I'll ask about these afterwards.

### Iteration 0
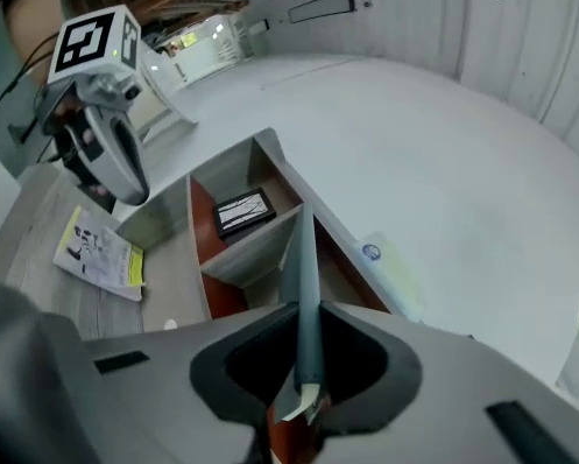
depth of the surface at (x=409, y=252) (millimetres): 312
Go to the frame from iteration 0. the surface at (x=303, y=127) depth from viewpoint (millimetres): 647

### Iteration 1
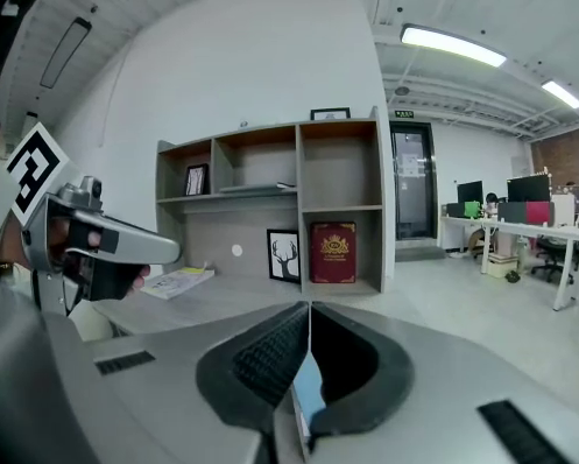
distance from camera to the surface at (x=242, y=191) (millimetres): 554
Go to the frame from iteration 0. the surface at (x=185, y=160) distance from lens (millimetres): 809
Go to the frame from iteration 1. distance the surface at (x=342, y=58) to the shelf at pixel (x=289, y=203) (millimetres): 677
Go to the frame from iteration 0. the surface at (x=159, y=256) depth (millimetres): 512
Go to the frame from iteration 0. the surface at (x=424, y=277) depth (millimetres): 280
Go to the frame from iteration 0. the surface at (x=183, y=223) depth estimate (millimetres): 543
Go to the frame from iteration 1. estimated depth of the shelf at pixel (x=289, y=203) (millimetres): 661
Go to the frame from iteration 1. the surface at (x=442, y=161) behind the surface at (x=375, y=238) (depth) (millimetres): 1930
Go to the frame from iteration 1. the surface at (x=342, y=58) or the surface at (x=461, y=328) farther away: surface at (x=461, y=328)
